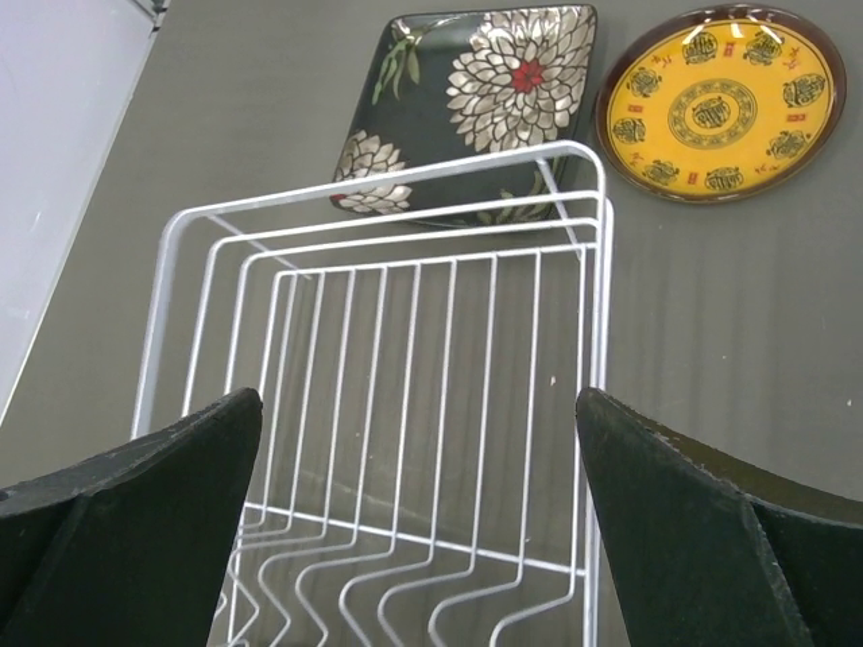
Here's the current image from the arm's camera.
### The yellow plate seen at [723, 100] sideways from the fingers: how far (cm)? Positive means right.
20.9

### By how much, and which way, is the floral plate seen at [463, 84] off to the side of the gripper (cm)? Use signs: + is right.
3.2

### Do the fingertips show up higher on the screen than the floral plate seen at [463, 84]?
no

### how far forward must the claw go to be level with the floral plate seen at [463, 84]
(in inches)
14.7

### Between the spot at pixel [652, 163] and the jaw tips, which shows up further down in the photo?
the jaw tips

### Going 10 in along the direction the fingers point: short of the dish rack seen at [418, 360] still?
no

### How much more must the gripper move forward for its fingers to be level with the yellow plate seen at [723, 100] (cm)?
27.7

